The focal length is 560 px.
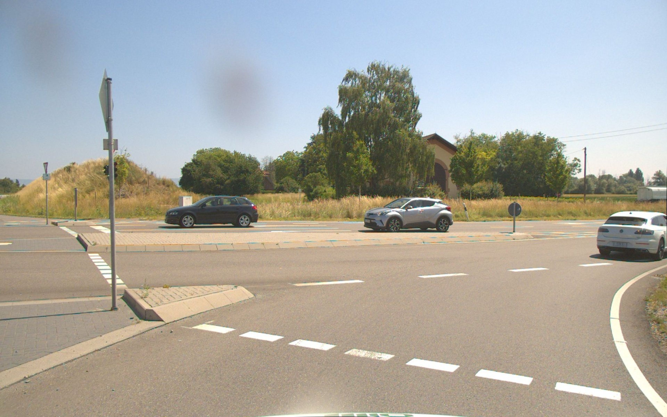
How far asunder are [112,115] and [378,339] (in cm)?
446

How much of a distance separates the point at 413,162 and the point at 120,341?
59445 mm

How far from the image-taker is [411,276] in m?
12.1

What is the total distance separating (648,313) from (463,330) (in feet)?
12.3

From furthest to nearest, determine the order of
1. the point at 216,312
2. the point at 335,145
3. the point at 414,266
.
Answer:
the point at 335,145
the point at 414,266
the point at 216,312

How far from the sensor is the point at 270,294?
9338 millimetres

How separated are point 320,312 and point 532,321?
9.64 ft

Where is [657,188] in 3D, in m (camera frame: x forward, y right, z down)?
(72.70, 41.28, -1.99)

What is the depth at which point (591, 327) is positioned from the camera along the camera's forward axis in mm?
7563

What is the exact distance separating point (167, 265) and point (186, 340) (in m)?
7.23

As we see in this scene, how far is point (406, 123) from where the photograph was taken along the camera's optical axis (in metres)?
64.1

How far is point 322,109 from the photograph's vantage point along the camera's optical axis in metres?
65.2

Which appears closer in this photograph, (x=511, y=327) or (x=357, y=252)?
(x=511, y=327)

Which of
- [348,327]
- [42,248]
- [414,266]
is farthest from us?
[42,248]

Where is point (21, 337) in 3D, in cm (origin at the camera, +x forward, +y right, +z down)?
(604, -341, 135)

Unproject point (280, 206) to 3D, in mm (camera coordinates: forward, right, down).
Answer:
(40253, -4185, 97)

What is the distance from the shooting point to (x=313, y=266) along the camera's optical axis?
43.9 feet

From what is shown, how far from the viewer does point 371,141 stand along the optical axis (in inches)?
2766

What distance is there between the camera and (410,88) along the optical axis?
63658 millimetres

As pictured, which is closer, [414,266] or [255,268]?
[255,268]

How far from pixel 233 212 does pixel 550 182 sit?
109 feet

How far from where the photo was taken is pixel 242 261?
45.9 ft

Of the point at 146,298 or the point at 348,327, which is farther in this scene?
the point at 146,298
